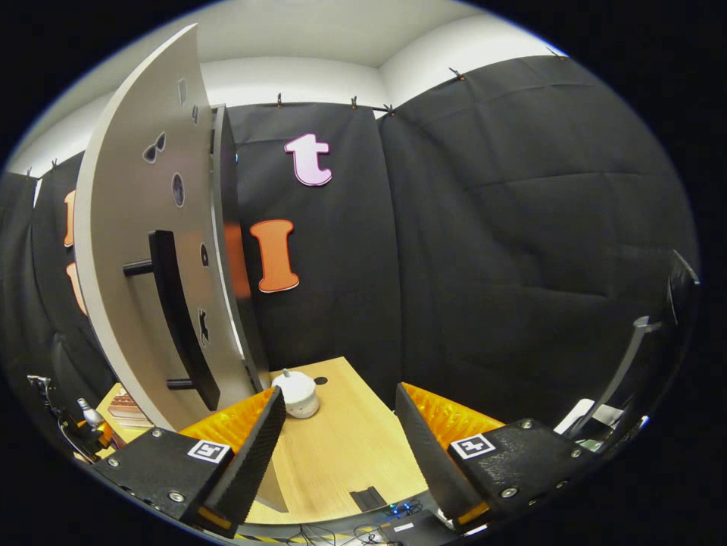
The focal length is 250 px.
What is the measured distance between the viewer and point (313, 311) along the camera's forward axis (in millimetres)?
292

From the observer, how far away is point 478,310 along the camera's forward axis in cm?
25.3

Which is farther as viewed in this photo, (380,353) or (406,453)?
(380,353)

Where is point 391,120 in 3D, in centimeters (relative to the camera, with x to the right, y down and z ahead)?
(5.1, -26.2, 29.8)

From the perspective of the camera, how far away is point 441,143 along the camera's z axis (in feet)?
0.801

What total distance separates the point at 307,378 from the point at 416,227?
239 millimetres

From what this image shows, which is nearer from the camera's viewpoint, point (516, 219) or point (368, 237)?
point (516, 219)

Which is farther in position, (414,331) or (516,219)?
(414,331)

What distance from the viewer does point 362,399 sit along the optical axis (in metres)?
0.214

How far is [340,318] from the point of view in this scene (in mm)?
306

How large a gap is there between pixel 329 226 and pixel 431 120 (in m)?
0.209

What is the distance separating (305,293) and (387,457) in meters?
0.222

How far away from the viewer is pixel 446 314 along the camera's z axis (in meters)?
0.290

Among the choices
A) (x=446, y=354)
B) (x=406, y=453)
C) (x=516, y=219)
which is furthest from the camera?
(x=446, y=354)

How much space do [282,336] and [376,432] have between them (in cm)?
17.4

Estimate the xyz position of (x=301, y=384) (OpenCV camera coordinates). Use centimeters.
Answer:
(-5.1, 10.8, 18.0)

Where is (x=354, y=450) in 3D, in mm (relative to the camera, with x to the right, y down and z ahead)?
(-2, 160, 144)

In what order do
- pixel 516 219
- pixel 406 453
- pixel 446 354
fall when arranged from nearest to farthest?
pixel 406 453 < pixel 516 219 < pixel 446 354

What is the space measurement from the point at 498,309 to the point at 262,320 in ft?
0.896

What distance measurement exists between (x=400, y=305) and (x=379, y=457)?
0.234 metres

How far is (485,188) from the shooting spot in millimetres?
217

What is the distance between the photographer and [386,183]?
0.312m

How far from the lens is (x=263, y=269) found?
0.854ft
